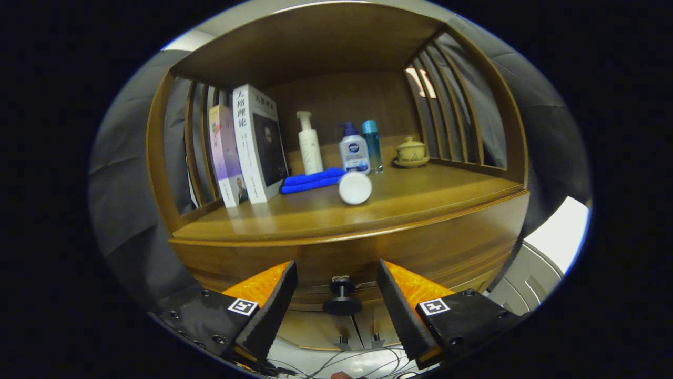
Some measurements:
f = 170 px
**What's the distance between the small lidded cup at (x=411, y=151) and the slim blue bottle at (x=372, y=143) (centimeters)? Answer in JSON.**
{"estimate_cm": 9.5}

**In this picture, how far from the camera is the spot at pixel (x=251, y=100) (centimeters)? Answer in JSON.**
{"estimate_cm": 25.8}

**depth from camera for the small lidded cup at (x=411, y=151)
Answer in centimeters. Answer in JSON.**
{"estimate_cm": 36.9}

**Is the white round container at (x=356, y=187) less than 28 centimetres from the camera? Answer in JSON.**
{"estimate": true}

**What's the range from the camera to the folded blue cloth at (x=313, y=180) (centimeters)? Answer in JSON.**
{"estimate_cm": 33.5}

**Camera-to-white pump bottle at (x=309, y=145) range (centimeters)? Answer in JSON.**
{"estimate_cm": 38.8}

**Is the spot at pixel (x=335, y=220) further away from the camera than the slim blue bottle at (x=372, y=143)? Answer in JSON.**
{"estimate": false}

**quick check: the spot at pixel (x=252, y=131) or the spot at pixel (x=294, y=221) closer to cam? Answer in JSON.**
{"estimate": "spot at pixel (x=294, y=221)"}

